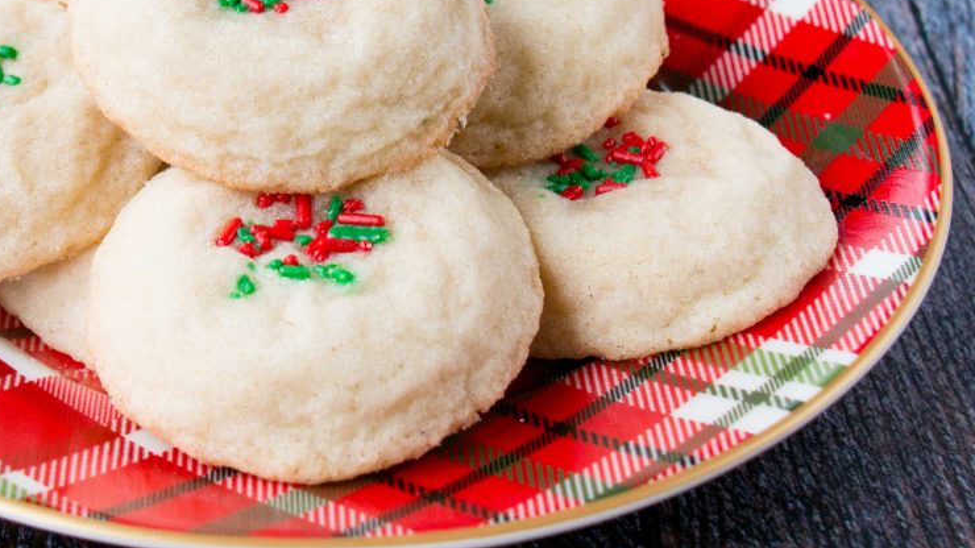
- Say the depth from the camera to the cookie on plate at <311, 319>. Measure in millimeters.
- The cookie on plate at <311, 319> sits about 384mm away.
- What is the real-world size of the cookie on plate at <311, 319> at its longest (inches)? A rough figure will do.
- 3in end to end.
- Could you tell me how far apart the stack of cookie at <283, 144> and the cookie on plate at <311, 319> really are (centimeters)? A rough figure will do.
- My estimate is 3cm.
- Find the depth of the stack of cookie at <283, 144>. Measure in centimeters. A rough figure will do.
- Roughly 40cm.
